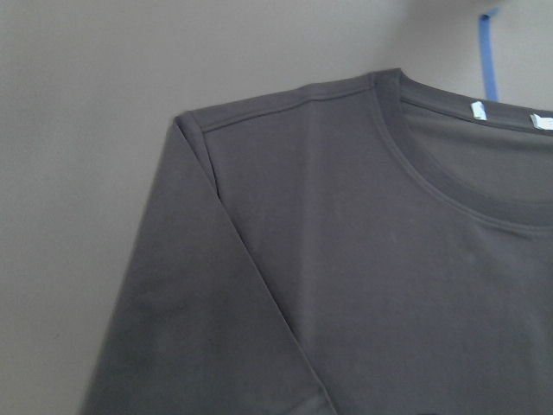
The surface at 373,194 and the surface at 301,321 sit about 3.7 in from each other.
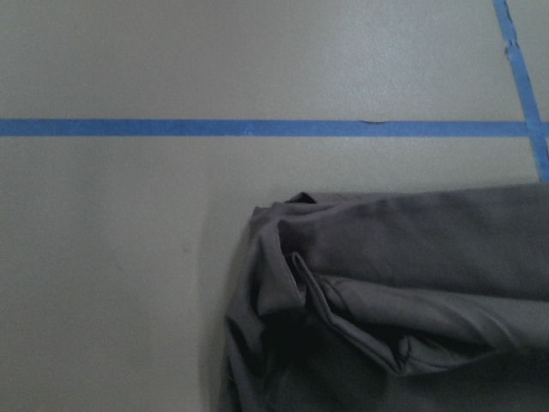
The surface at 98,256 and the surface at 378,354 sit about 5.5 in from each other.
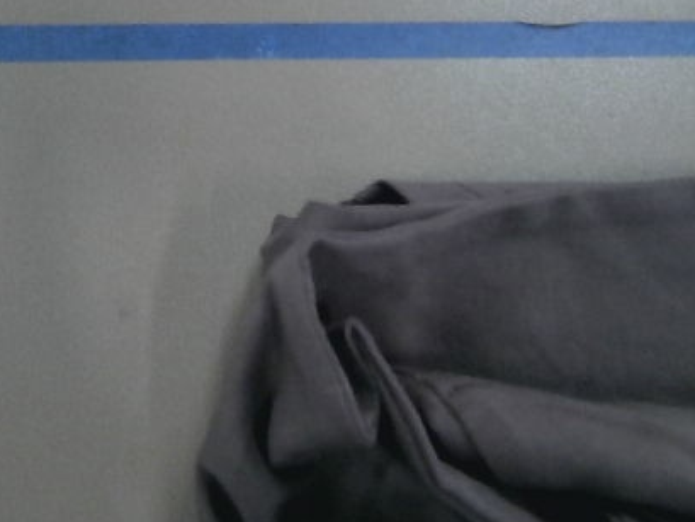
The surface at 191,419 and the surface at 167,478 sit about 0.5 in from each other.
